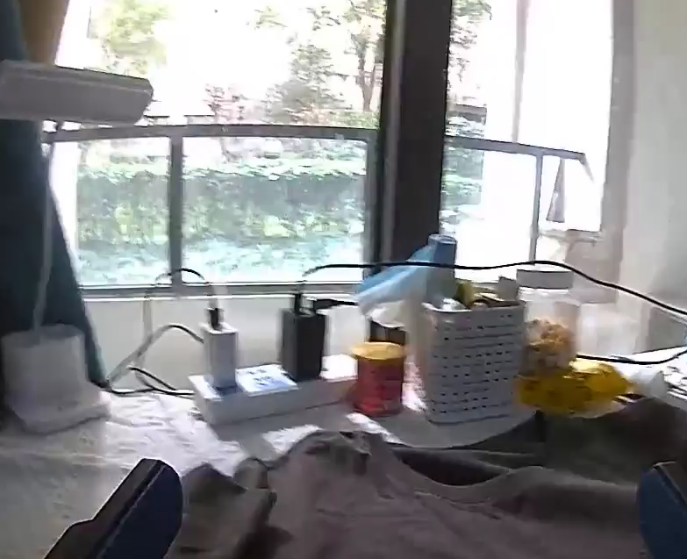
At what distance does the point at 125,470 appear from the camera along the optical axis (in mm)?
386

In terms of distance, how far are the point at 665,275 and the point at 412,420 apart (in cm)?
214.2

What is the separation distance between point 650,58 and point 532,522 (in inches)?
93.33

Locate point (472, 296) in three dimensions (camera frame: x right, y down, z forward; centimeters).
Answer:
(13.1, 1.6, 53.8)

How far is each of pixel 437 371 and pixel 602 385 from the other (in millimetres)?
177

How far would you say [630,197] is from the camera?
2.17 meters

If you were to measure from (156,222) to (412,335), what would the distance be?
1.64m

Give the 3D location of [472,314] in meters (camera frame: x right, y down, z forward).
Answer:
(0.118, 0.032, 0.484)

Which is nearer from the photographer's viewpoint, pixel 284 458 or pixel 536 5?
pixel 284 458

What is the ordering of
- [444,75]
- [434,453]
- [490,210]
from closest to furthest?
1. [434,453]
2. [444,75]
3. [490,210]

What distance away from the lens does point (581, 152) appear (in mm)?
2220

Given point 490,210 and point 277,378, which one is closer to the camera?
point 277,378

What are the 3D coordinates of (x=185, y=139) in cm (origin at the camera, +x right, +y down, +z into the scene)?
(-58.4, -51.4, 187.6)

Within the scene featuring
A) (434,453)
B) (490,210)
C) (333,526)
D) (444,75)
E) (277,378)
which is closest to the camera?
(333,526)

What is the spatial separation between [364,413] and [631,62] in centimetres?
222.9

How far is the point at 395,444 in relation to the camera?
43.9 centimetres

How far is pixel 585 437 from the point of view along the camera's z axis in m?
0.43

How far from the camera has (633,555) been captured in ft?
0.89

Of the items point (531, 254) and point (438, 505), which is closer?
point (438, 505)

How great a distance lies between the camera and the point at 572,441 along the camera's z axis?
1.388 feet

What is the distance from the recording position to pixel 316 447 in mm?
414

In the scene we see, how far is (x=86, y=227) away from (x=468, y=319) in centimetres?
183.8

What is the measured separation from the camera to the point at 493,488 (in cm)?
36.0
